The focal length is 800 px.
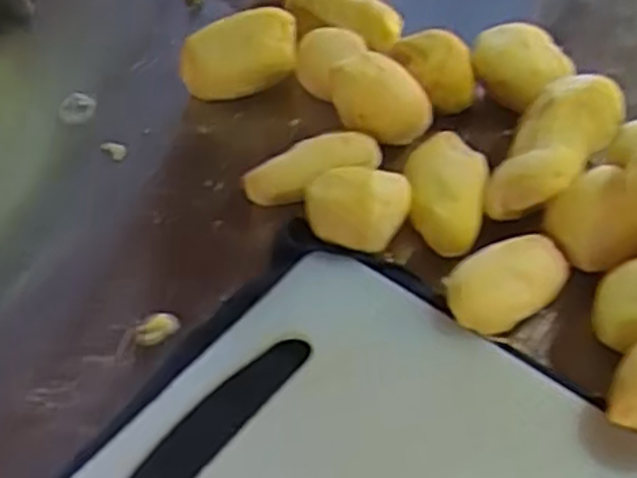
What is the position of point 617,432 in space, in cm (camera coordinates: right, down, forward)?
(14.8, 9.6, 39.7)

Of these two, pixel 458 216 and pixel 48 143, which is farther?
pixel 48 143

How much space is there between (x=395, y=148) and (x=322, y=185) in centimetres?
8.5

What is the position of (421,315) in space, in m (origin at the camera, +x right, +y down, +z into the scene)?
(0.056, 0.042, 0.437)

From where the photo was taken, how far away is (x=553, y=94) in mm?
512

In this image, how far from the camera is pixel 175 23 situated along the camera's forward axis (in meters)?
0.71

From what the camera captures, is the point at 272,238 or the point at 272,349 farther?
the point at 272,238

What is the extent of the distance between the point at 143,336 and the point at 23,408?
75mm

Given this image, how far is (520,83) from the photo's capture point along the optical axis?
538 mm

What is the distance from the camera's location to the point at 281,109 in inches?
23.00

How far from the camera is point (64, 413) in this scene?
0.43m

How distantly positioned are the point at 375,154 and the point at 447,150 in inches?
2.03

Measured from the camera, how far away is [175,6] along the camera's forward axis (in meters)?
0.71

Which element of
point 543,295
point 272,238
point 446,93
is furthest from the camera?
point 446,93

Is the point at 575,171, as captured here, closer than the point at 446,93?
Yes

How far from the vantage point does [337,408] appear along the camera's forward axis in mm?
411

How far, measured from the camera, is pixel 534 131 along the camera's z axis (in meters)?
0.51

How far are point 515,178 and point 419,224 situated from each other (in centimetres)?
6.3

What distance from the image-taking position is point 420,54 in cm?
54.9

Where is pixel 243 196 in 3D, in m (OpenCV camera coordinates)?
(-0.049, -0.028, 0.522)

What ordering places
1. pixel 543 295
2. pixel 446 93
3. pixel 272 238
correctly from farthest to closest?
pixel 446 93 > pixel 272 238 > pixel 543 295

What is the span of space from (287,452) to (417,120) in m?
0.25

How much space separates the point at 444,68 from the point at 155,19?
311 mm
